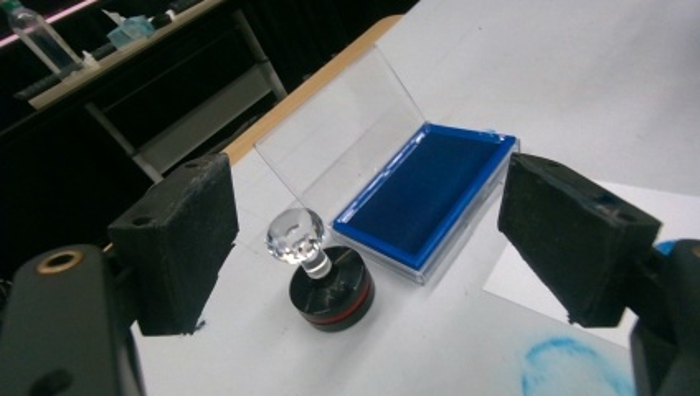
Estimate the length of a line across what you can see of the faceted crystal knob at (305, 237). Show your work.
Physical span ≈ 3.0 cm
Edge pixels: (291, 263), (318, 215)
Apparent span = √((318 − 291)² + (263 − 215)²) = 55 px
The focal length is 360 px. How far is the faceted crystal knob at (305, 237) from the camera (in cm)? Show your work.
Distance from the camera = focal length × physical span ÷ apparent span = 360 × 3.0 ÷ 55 = 19.6 cm
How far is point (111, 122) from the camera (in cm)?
144.4
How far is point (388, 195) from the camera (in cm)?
27.7
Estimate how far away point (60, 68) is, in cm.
107.0
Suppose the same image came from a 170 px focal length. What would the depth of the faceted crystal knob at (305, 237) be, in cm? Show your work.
Distance from the camera = focal length × physical span ÷ apparent span = 170 × 3.0 ÷ 55 = 9.3 cm
